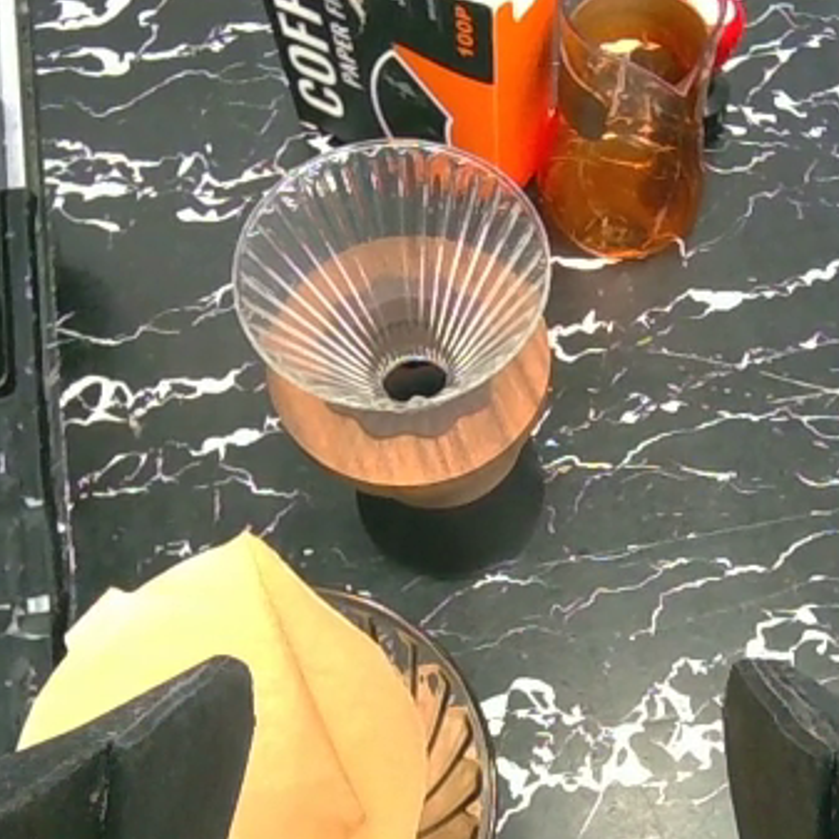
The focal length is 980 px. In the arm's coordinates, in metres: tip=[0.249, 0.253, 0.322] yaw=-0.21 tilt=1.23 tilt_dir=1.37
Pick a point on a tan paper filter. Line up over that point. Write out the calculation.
Tan paper filter: pixel (334, 778)
Going straight down, the gripper lands at: (499, 772)
Offset right in the picture ~ -0.049 m
Offset up in the picture ~ 0.005 m
Picture right, in the arm's axes = (cos(yaw), sin(yaw)) = (cos(-0.21), sin(-0.21)) = (0.978, -0.208)
Picture up, in the arm's axes = (-sin(yaw), cos(yaw)) = (0.208, 0.978)
Move = offset right * picture right + offset up * picture up = -0.049 * (0.978, -0.208) + 0.005 * (0.208, 0.978) = (-0.047, 0.015) m
New position = tip + move = (0.249, 0.253) + (-0.047, 0.015) = (0.202, 0.268) m
Length of the move = sqrt((-0.047)**2 + 0.015**2) = 0.049 m
Lined up to begin with (within 0.02 m)? 0.049 >= 0.02, so no
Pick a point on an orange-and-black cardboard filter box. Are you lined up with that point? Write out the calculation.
Orange-and-black cardboard filter box: pixel (397, 46)
Going straight down, the gripper lands at: (499, 772)
Offset right in the picture ~ -0.052 m
Offset up in the picture ~ 0.345 m
Picture right, in the arm's axes = (cos(yaw), sin(yaw)) = (cos(-0.21), sin(-0.21)) = (0.978, -0.208)
Picture up, in the arm's axes = (-sin(yaw), cos(yaw)) = (0.208, 0.978)
Move = offset right * picture right + offset up * picture up = -0.052 * (0.978, -0.208) + 0.345 * (0.208, 0.978) = (0.021, 0.348) m
New position = tip + move = (0.249, 0.253) + (0.021, 0.348) = (0.270, 0.601) m
Length of the move = sqrt(0.021**2 + 0.348**2) = 0.349 m
Lined up (within 0.02 m)? 0.349 >= 0.02, so no
